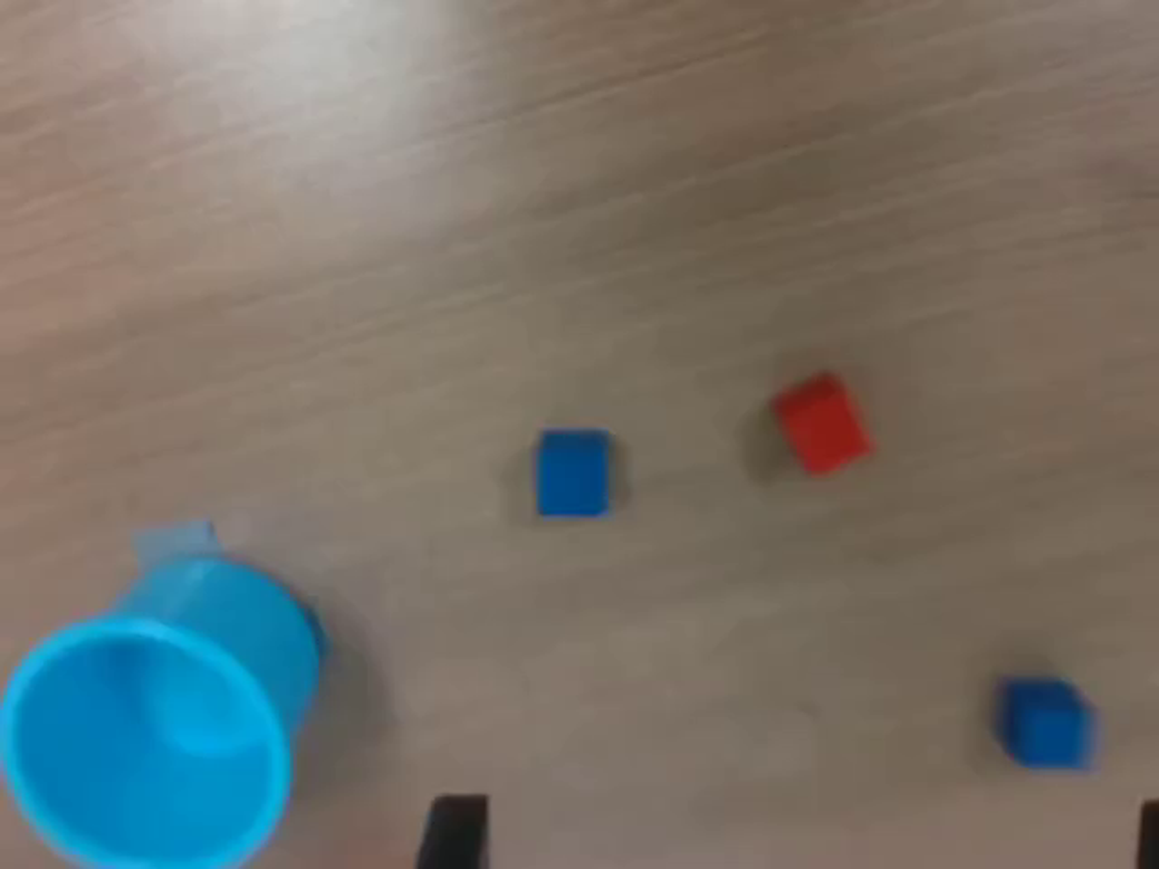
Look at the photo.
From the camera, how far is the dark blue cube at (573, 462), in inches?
15.5 in.
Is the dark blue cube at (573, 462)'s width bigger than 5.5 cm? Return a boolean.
False
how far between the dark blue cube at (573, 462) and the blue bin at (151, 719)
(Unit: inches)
8.1 in.
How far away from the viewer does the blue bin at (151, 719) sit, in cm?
44.7 cm.
